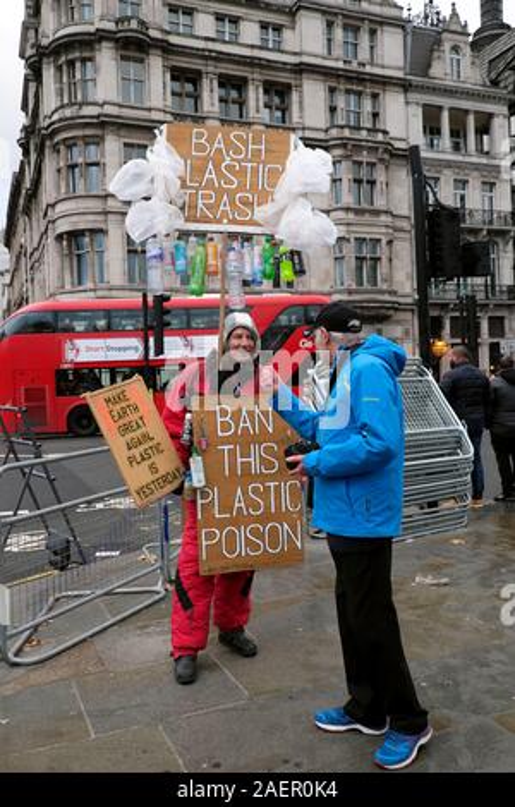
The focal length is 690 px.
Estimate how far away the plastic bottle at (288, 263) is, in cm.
462.1
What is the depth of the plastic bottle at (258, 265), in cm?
464.6
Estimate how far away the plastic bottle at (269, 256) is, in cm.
463.7
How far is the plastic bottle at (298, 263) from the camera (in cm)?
471.9
